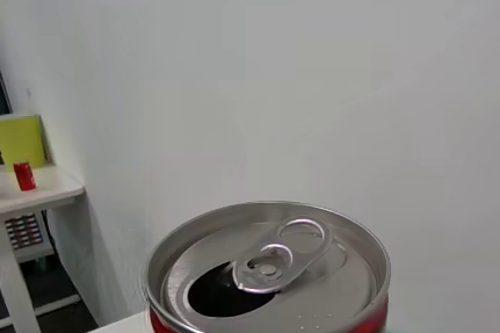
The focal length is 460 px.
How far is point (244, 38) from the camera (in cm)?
46.9
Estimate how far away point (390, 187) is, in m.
0.35
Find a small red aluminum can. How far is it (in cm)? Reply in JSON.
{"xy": [23, 173], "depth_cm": 153.9}
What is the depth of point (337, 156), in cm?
39.9
